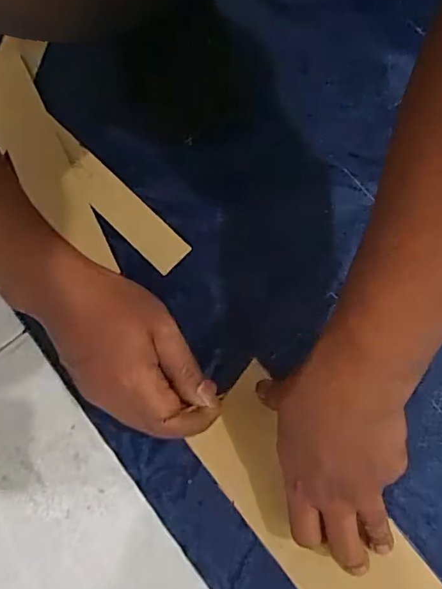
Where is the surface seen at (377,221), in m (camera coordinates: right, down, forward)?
(0.074, -0.034, 0.217)

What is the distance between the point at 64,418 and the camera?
39.8 cm

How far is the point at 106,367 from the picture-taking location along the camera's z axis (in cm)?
29.9

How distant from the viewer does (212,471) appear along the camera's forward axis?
0.369 meters

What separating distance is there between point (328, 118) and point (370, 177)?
0.243 feet

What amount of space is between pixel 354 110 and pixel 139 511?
38.2 centimetres

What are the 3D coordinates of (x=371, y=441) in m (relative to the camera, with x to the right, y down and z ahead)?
(0.082, 0.079, 0.252)

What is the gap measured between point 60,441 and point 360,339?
27.1 cm

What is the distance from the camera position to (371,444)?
0.254m

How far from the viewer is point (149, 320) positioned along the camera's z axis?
323 mm

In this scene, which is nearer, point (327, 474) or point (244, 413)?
point (327, 474)

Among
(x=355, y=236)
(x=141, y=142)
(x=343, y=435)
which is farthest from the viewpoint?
(x=141, y=142)

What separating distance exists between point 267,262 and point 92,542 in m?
0.251

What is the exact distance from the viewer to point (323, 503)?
0.954 feet

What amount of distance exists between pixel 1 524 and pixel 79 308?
7.55 inches

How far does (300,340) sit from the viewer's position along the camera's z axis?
0.383m

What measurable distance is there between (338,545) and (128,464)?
0.167 meters

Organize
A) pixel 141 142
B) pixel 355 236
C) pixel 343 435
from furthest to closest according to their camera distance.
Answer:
pixel 141 142
pixel 355 236
pixel 343 435

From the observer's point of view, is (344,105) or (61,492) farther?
(344,105)

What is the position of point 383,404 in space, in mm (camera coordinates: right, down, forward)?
(83, 55, 236)

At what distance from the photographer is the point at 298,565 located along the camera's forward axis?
34.3cm

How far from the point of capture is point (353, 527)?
296 millimetres

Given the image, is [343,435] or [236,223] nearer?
[343,435]
